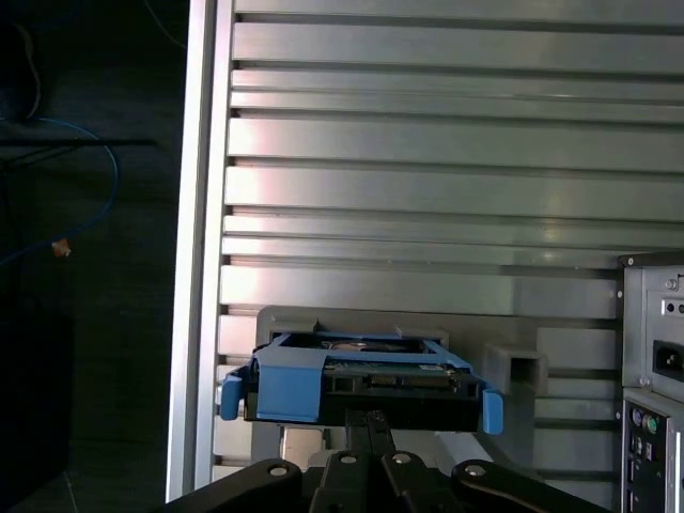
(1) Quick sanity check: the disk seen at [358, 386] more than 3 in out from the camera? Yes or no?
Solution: Yes
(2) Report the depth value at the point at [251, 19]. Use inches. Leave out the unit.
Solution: 13.5
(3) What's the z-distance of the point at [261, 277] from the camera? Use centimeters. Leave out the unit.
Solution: 33.4
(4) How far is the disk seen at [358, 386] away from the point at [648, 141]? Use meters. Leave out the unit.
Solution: 0.319
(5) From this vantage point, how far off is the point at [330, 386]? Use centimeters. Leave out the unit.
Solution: 18.0
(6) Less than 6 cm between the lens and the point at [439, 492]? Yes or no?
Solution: No
